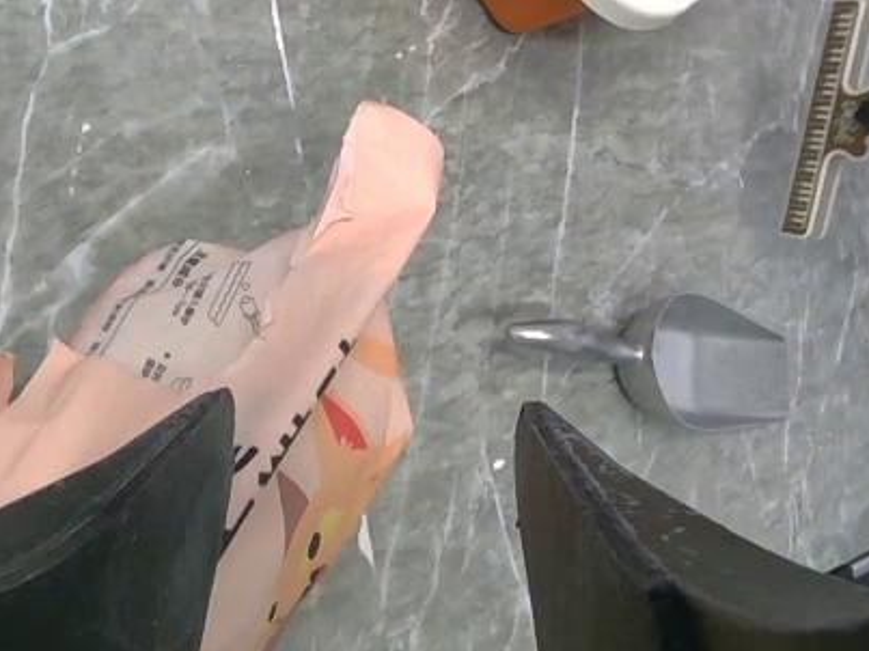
Question: please estimate depth for the metal scoop
Roughly is fine.
Answer: 54 cm.

Question: Say whether the arm needs to shift left or right to align with the metal scoop.
Answer: Right.

